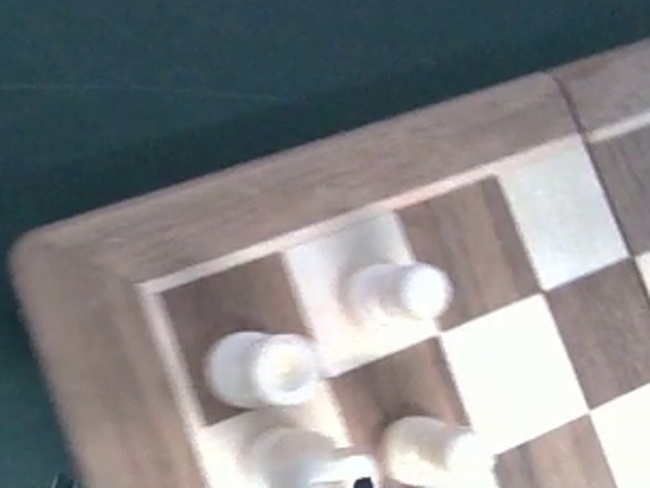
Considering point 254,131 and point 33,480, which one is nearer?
point 33,480

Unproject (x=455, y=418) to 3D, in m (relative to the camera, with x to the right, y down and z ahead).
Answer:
(0.029, 0.040, 0.197)

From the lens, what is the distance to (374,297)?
0.595 feet

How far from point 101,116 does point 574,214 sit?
0.121 m

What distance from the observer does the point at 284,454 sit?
0.164 m

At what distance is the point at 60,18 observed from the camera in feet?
0.675

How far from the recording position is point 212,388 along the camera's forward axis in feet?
0.585

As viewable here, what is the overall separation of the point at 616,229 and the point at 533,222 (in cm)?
2.4

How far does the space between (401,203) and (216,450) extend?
2.83 inches

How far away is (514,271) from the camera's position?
209 mm

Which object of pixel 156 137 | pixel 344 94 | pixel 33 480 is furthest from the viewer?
pixel 344 94

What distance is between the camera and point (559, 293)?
0.212 m

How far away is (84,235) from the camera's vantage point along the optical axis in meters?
0.174

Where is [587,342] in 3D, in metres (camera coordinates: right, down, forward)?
(0.063, 0.024, 0.213)

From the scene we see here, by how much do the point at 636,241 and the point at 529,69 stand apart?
0.062 m

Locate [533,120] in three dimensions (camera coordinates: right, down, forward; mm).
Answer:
(52, -31, 218)

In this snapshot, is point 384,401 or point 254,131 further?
point 254,131

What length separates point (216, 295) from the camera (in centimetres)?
18.2

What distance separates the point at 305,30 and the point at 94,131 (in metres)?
0.065

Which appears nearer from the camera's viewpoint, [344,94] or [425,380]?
[425,380]

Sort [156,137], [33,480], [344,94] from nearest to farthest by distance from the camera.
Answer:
[33,480] → [156,137] → [344,94]

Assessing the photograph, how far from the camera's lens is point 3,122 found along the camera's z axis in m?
0.196

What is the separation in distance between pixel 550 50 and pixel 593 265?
74 mm
